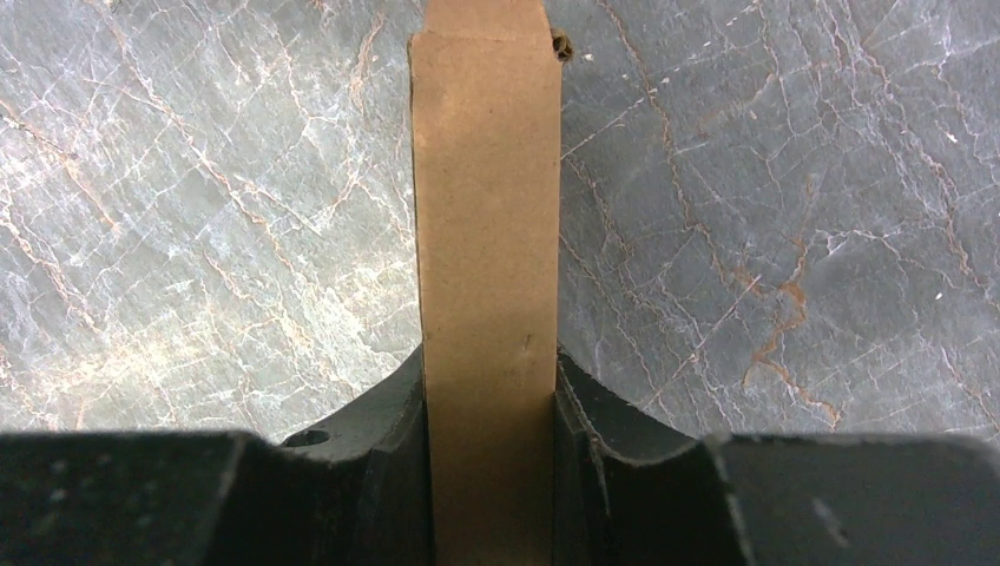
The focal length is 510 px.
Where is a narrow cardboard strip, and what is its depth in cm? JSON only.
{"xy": [484, 65], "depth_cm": 8.1}
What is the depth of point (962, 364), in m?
0.171
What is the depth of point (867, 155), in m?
0.156
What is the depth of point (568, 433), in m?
0.085
